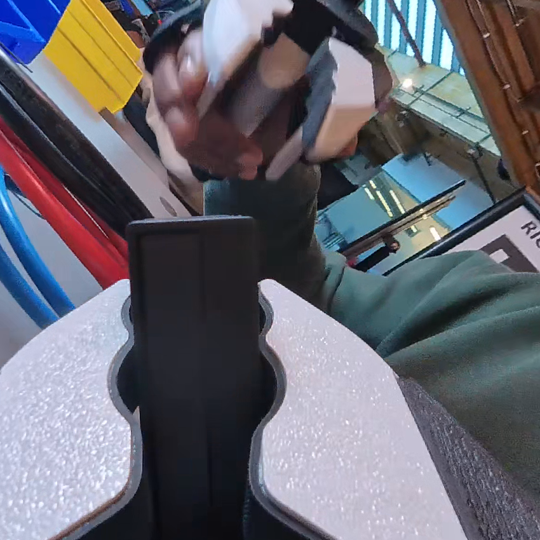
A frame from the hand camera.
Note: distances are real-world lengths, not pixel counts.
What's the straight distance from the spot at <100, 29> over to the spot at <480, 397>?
approximately 68.0 cm
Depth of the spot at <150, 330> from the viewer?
approximately 9.3 cm
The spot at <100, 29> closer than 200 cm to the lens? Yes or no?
yes
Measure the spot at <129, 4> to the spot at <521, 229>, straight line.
approximately 216.2 cm
